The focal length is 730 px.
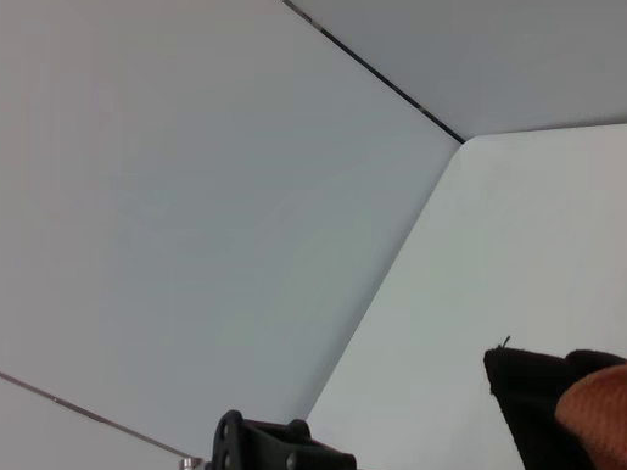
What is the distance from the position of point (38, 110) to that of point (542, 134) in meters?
0.426

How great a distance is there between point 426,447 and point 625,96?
30.7cm

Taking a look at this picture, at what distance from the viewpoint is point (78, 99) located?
587mm

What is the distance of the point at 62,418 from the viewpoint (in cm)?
61.2

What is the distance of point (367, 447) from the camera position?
0.630 m

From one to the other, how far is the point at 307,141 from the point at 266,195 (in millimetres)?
63

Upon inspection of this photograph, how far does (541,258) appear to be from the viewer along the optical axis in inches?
22.58

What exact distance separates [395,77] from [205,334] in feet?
0.967

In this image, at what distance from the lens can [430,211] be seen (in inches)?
29.63

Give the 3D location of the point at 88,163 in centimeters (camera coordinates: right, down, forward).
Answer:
(-17.8, -5.6, 59.7)

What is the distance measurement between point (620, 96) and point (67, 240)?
1.449 ft

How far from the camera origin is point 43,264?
1.940ft

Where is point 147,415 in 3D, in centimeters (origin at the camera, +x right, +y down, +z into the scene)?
(-14.3, 15.7, 64.3)

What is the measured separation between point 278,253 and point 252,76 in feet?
0.525

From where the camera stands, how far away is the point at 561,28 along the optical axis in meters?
0.508

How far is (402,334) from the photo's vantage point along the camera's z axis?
2.216 ft

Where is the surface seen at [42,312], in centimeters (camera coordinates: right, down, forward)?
(-21.4, 6.1, 59.5)

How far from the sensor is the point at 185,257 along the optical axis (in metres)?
0.641
